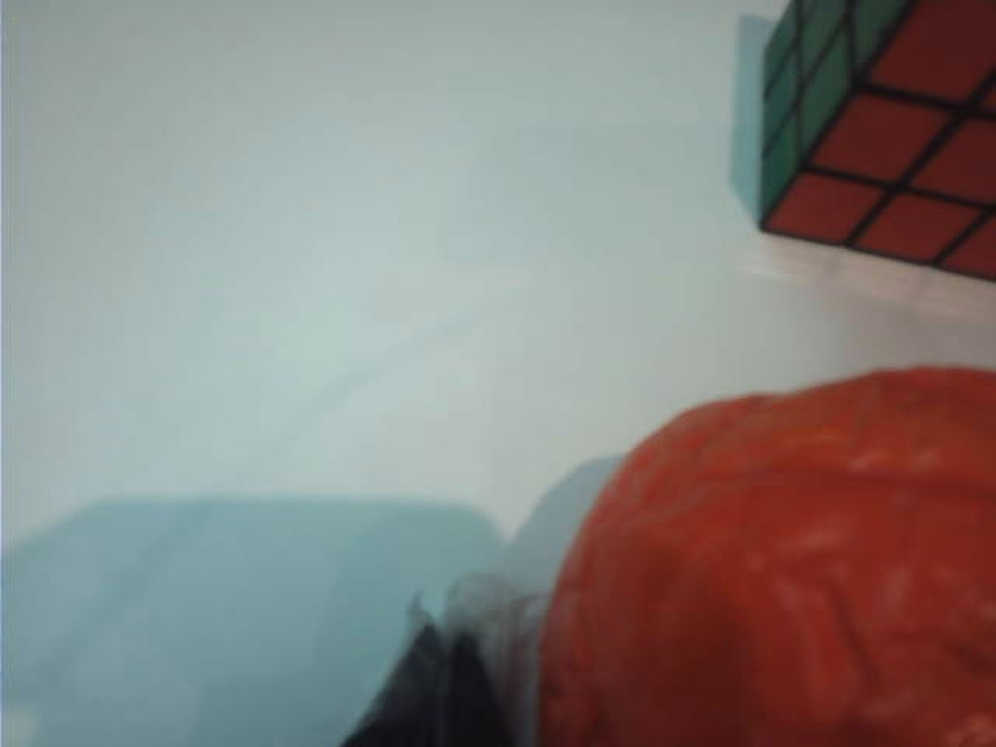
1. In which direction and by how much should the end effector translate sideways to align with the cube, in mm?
Right 69 millimetres.
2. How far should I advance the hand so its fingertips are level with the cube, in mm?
60 millimetres.
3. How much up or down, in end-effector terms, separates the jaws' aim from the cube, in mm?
Up 64 millimetres.
